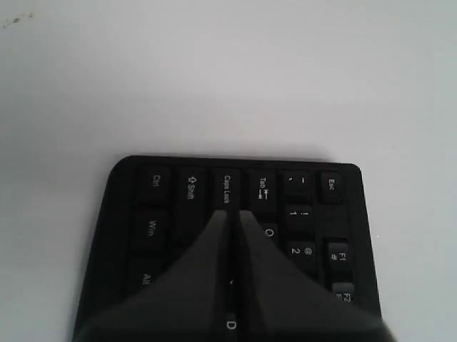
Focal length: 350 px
<question>Still short of the key seen at [226, 178] after the jaws advance 54 mm straight ahead?</question>
<answer>yes</answer>
<question>how far is the hand from the keyboard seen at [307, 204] at the finger tips
Use millimeters.</question>
<answer>78 mm</answer>
<question>Need the left-right offset of the key seen at [226, 178] wrt the fingertips. Use millimeters.</question>
<answer>left 2 mm</answer>
